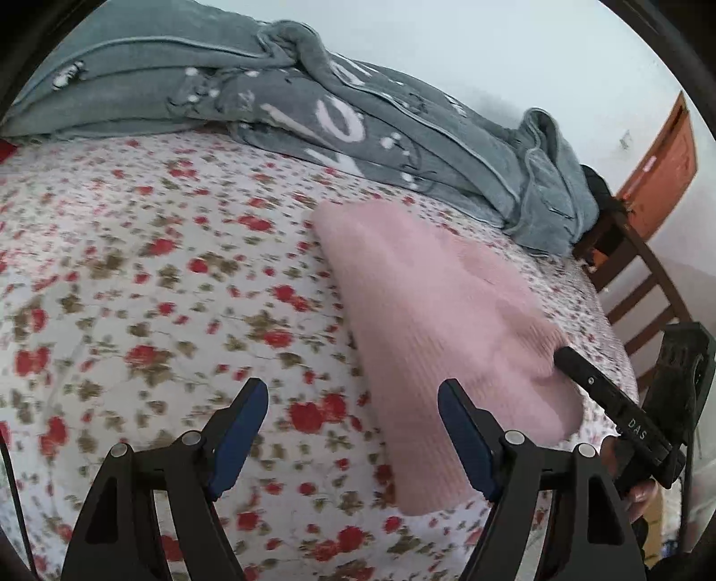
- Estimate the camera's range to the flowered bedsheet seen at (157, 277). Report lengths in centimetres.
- 17.6 cm
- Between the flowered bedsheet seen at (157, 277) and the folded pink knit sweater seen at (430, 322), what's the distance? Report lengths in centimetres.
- 20.5 cm
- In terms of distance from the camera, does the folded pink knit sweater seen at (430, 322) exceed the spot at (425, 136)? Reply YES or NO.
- NO
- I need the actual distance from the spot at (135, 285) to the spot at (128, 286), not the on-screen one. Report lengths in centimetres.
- 0.6 cm
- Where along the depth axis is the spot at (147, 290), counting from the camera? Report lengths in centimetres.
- 16.6 cm
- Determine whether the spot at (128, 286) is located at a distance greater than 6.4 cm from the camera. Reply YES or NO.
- YES
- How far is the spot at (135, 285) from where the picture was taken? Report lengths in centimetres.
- 16.3 cm
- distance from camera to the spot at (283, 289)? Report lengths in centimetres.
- 22.2 cm
